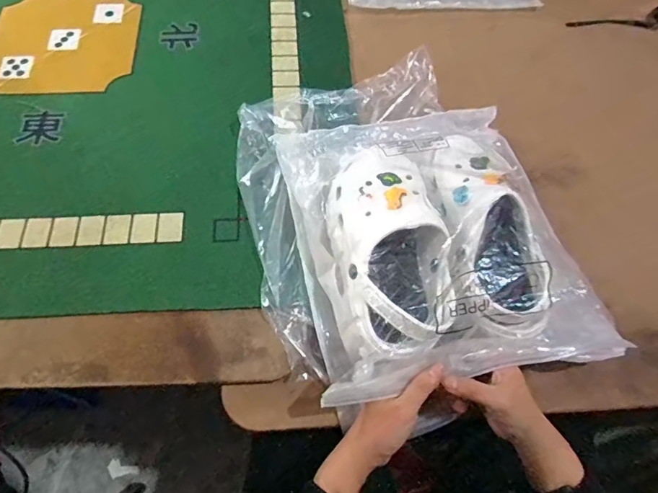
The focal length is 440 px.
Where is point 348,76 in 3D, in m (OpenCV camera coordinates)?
(0.027, -0.243, 0.634)

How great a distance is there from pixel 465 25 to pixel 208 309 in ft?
1.84

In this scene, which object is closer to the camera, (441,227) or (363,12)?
(441,227)

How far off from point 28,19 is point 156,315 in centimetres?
51.4

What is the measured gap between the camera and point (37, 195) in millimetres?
526

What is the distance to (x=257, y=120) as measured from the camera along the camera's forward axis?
0.56m

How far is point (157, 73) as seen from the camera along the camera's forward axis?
61.9cm

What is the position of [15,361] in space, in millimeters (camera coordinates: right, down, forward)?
(-321, 118, 444)

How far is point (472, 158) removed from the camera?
500mm

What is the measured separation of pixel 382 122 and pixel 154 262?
0.34 metres

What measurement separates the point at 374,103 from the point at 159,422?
830 mm

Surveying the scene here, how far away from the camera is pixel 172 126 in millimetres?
581

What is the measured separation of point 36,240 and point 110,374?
0.610ft

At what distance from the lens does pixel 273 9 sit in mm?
677

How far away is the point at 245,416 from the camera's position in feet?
1.49

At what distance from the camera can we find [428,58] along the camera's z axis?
24.05 inches

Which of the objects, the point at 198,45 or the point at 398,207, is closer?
the point at 398,207

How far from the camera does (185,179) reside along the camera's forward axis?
1.796ft

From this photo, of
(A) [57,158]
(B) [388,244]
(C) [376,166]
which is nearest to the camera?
(B) [388,244]

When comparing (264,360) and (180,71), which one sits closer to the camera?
(264,360)

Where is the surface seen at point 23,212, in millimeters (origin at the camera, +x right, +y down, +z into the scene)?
(-364, -41, 516)

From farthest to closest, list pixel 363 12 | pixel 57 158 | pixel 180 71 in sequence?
pixel 363 12
pixel 180 71
pixel 57 158

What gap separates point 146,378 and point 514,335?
0.37 meters
